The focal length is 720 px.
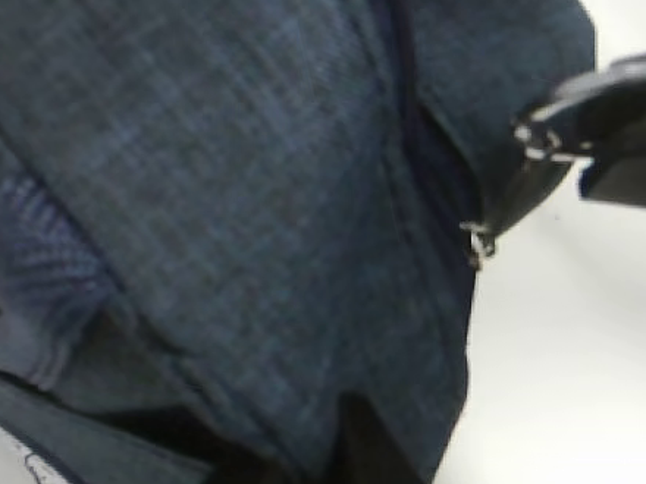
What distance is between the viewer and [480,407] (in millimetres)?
298

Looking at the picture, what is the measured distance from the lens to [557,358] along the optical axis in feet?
1.04

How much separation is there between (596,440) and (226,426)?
24.8 centimetres

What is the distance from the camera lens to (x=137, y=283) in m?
0.10

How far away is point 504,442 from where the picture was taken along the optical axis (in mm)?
293

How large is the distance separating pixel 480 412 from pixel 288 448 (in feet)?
0.71

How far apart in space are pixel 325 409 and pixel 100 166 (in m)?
0.05

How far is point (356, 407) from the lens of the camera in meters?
0.11

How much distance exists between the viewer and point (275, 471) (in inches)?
3.62

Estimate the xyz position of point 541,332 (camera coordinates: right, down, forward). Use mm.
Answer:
(95, 40, 321)

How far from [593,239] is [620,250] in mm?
14

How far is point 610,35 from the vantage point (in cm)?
42.3

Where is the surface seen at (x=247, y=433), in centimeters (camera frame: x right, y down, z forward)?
(-1.0, 2.6, 9.7)

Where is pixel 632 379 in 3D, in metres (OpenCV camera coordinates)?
(0.134, 0.060, 0.321)

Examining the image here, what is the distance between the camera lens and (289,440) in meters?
0.10

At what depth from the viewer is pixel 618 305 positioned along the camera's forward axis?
1.108ft
